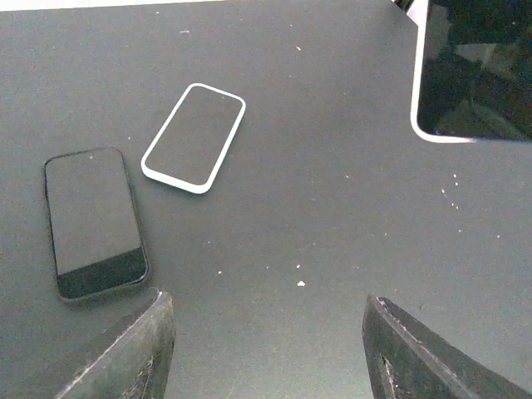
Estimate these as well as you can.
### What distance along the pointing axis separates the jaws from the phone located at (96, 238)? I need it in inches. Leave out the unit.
6.7

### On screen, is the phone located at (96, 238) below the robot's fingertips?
no

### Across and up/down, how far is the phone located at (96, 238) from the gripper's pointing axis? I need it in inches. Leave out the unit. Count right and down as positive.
[-6.0, 3.3]

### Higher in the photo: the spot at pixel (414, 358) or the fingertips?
the fingertips

